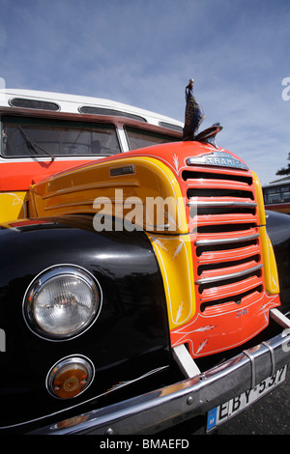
the chrome headlight rim, width
(Unit: cm) Format: JSON
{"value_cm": 21.4}

Hey, how wide's the headlight lens? (Unit: cm) Format: JSON
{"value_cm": 18.2}

